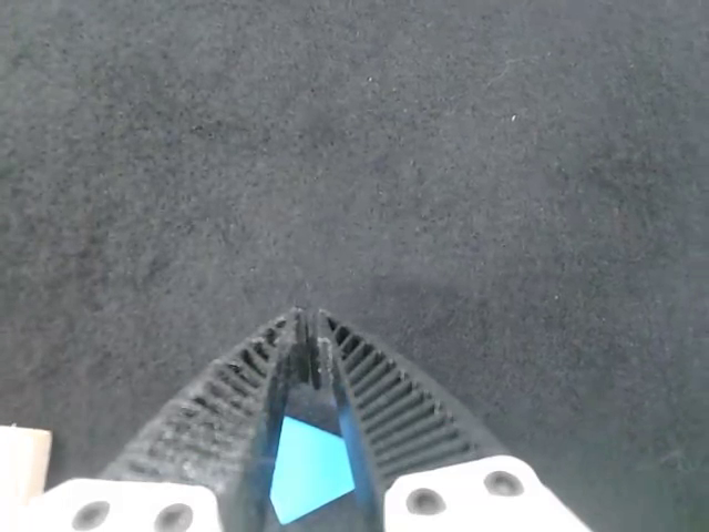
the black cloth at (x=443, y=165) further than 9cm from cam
Yep
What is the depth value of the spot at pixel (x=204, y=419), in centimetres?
9.3cm
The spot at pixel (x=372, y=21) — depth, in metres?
0.167m
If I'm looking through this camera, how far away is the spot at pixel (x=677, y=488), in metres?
0.140m
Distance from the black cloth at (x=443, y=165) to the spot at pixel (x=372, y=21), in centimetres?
5.5cm
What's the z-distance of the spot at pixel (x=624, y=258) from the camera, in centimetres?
15.2cm
